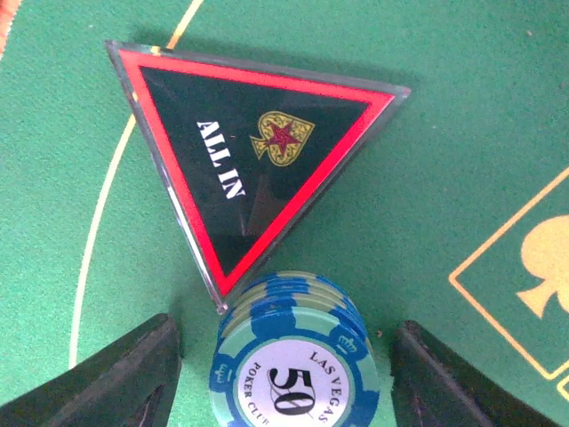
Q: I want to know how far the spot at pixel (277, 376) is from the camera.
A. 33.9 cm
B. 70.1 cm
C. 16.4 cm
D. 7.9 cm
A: D
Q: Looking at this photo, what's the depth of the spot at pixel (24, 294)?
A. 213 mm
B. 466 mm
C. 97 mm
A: C
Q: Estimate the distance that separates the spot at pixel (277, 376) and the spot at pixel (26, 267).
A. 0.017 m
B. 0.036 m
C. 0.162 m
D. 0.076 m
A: D
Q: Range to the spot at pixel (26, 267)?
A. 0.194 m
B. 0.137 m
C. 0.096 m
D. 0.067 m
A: C
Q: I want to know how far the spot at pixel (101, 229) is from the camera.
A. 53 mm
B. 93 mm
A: B
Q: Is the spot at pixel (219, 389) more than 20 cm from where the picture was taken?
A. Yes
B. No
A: B
